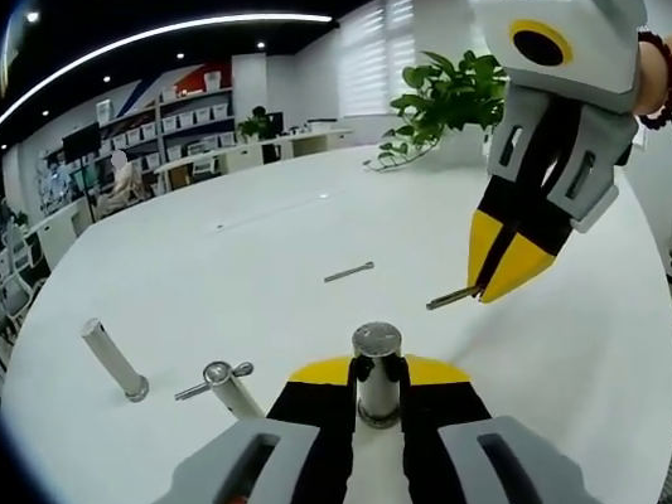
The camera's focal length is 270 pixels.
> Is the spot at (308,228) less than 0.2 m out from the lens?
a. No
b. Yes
a
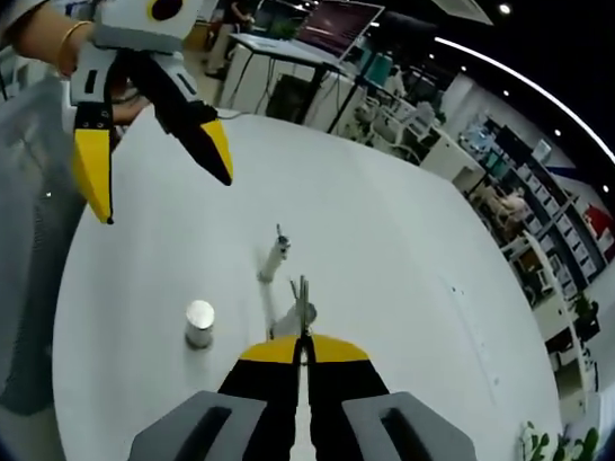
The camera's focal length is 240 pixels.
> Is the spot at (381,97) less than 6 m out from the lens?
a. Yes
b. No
a
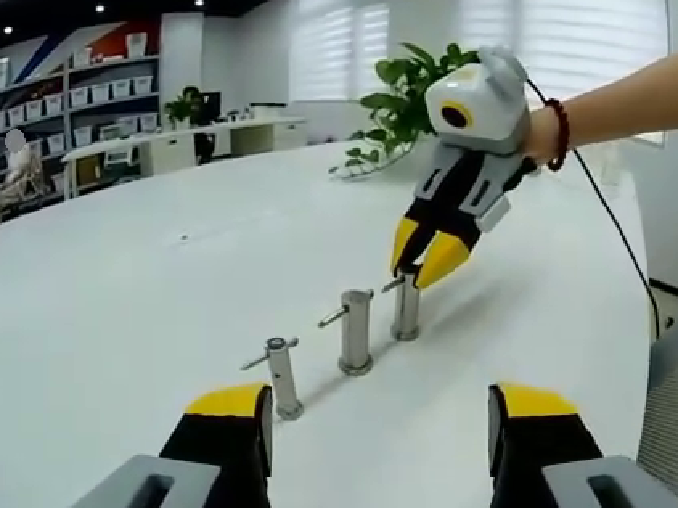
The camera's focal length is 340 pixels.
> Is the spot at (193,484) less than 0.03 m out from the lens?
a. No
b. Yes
a
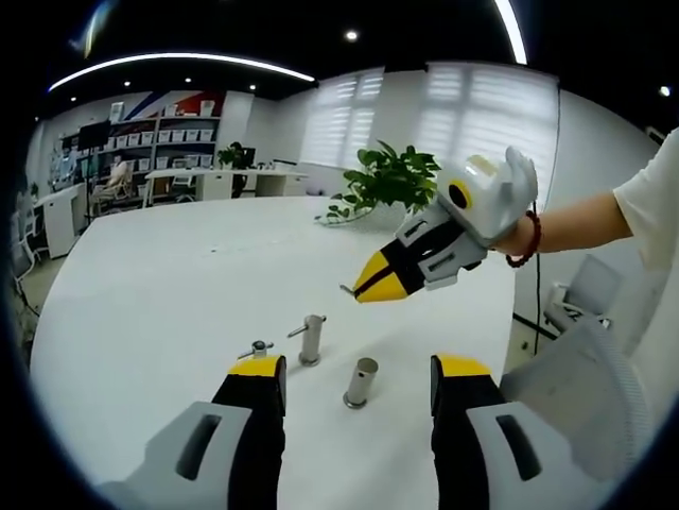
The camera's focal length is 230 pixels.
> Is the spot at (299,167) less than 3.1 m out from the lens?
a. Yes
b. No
b
